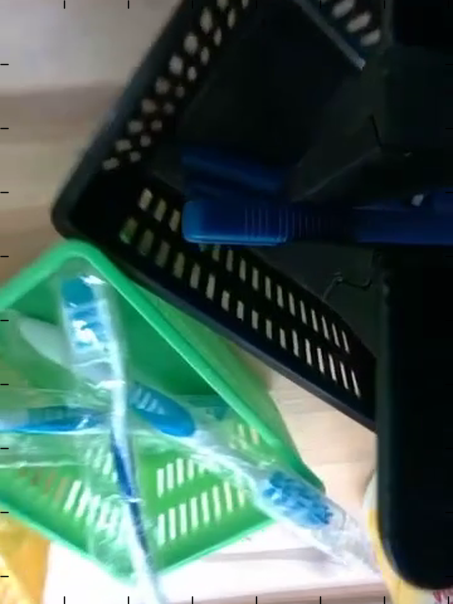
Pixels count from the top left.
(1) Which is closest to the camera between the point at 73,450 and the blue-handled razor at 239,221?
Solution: The blue-handled razor at 239,221
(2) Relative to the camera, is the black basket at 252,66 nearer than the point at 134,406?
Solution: Yes
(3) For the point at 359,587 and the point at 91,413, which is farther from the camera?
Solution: The point at 359,587
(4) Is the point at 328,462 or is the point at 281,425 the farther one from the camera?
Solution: The point at 328,462
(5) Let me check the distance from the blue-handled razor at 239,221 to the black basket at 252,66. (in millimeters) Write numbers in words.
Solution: Ninety-three millimetres
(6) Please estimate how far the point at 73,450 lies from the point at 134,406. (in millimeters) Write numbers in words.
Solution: Thirty-four millimetres
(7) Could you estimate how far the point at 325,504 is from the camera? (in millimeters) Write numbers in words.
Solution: One hundred eighty-one millimetres
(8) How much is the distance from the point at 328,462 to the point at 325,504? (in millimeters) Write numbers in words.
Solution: One hundred seven millimetres
